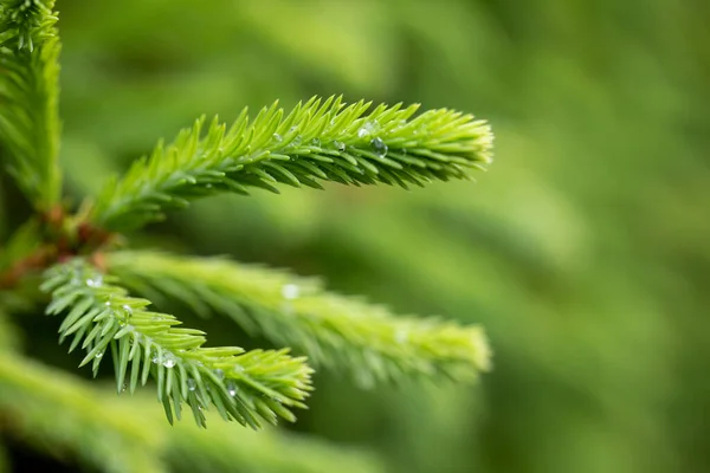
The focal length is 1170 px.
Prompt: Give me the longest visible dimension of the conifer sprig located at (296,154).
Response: The length of the conifer sprig located at (296,154) is about 70 millimeters.

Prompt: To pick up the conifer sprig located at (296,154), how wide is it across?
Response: Side to side, the width of the conifer sprig located at (296,154) is about 13 millimeters.

